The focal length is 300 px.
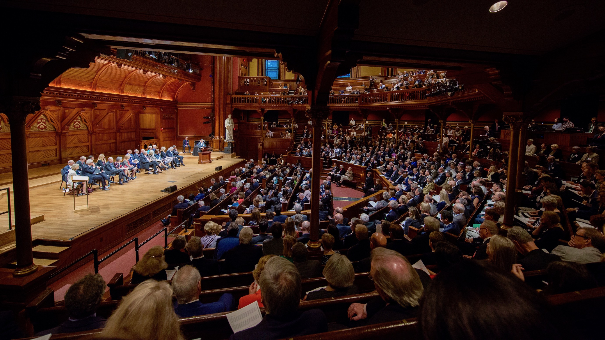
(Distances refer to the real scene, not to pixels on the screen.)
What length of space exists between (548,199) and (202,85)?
62.2 feet

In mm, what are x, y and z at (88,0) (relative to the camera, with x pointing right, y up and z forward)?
(-1947, 1546, 2717)

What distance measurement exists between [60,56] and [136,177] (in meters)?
9.63

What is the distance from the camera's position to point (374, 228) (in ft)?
17.9

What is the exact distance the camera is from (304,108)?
19000mm

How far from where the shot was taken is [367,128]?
1862 cm

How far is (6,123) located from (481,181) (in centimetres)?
1506

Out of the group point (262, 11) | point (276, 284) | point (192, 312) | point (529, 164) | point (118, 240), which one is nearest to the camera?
point (276, 284)

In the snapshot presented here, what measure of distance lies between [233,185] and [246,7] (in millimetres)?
8048

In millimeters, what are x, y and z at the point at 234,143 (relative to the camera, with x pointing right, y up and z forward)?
(-4298, 1670, 18766)

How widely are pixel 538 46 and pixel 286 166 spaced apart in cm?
1117

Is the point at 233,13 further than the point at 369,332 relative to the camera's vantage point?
Yes

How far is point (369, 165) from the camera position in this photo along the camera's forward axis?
44.1ft

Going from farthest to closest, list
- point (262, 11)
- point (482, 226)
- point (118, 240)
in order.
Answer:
point (118, 240)
point (482, 226)
point (262, 11)

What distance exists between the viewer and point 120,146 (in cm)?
1622

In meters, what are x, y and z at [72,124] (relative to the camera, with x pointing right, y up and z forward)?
(-10.14, 2.03, 13.12)

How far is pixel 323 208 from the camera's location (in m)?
7.11

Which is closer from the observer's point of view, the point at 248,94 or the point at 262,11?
the point at 262,11

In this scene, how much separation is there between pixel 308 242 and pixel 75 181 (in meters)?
6.27

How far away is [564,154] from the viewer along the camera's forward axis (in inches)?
335

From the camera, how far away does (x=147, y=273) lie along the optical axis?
2.90 metres

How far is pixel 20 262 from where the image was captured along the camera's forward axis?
309 cm

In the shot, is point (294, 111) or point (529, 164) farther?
point (294, 111)
